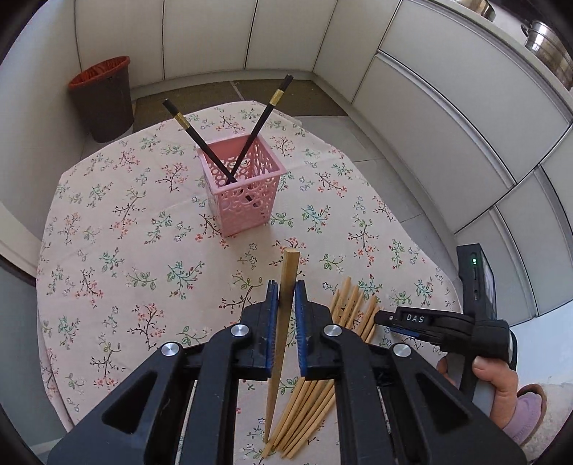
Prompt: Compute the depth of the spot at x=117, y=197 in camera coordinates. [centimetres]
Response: Estimated at 27.2 cm.

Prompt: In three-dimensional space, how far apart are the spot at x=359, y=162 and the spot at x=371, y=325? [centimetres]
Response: I'd say 72.2 cm.

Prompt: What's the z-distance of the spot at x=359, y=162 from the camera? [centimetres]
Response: Roughly 83.5 cm.

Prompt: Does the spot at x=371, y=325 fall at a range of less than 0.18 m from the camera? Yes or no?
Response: no

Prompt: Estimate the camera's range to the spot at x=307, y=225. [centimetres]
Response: I'd estimate 32.0 cm.

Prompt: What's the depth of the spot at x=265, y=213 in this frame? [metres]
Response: Its depth is about 0.282 m.

